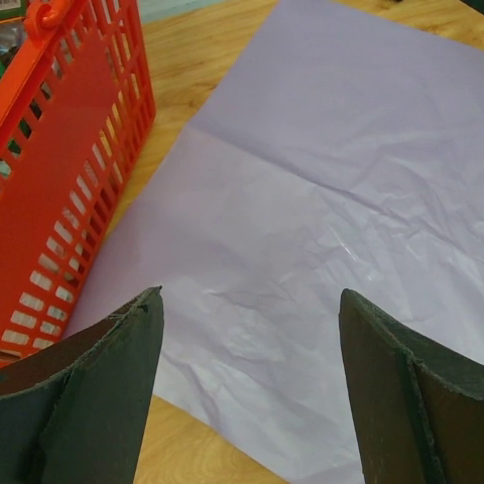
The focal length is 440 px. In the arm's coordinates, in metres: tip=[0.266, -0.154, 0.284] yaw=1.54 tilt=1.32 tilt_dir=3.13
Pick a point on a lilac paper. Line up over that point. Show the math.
Lilac paper: pixel (437, 178)
Spot straight below the gripper: (268, 388)
Gap right in the image ~ 0.183 m
Gap up in the image ~ 0.219 m
Image right, in the arm's axes = (cos(yaw), sin(yaw)) = (cos(1.54), sin(1.54)) = (0.031, 1.000)
Image up, in the arm's axes = (-sin(yaw), cos(yaw)) = (-1.000, 0.031)
Move = gap right * image right + gap up * image up = 0.183 * (0.031, 1.000) + 0.219 * (-1.000, 0.031) = (-0.213, 0.190) m
New position = tip + move = (0.266, -0.154) + (-0.213, 0.190) = (0.053, 0.036) m
Length of the move = sqrt((-0.213)**2 + 0.190**2) = 0.285 m
Lined up before the move (within 0.02 m)? 0.285 >= 0.02, so no
